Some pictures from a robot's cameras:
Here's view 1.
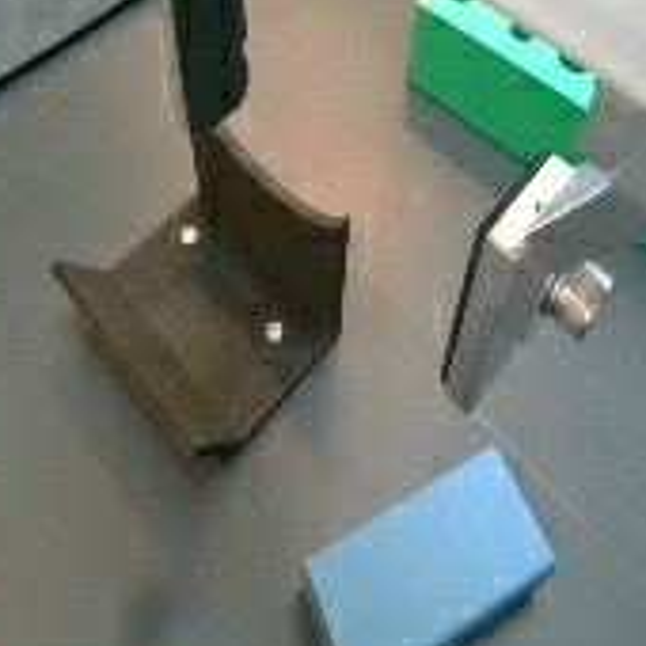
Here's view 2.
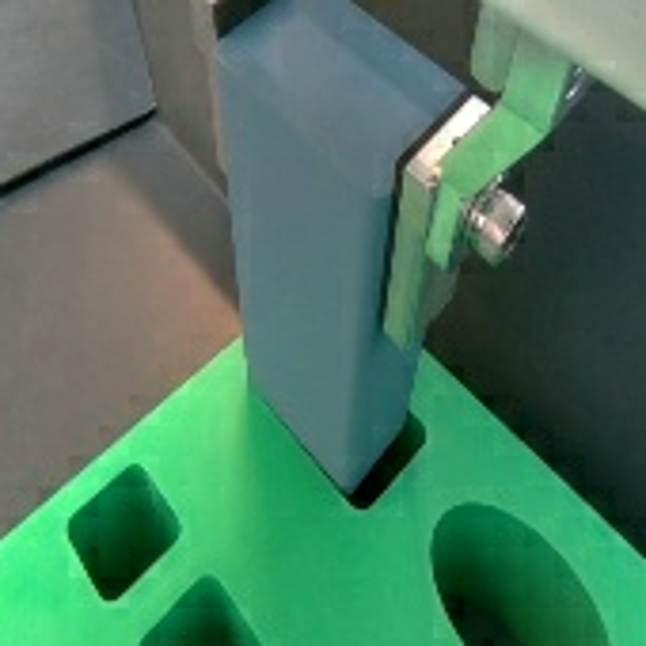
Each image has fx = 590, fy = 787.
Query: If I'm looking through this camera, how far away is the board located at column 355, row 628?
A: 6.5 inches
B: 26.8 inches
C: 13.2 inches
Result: A
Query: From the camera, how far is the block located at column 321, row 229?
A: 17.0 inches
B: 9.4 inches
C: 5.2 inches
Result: C
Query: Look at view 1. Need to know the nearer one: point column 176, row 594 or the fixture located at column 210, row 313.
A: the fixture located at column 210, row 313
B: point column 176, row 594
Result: B
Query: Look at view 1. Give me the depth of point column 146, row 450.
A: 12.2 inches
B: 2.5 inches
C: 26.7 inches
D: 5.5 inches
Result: A
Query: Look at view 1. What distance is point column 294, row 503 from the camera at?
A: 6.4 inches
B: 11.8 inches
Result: B
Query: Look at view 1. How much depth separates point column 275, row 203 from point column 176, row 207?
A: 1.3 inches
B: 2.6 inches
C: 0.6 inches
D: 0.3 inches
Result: B
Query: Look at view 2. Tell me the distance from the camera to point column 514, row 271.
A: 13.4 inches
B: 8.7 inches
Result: B
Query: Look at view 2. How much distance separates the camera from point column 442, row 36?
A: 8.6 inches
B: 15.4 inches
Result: A
